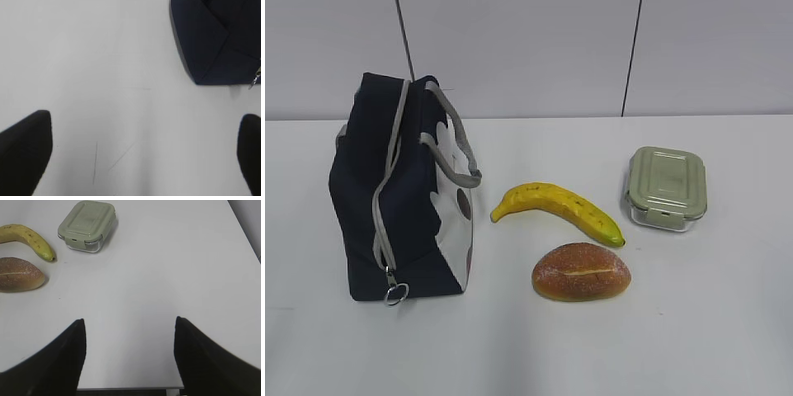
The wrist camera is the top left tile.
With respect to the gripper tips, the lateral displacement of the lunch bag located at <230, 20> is 0.092 metres to the right.
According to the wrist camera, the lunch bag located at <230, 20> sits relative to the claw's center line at 0.019 metres up.
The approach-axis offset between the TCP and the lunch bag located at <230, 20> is 0.193 metres.
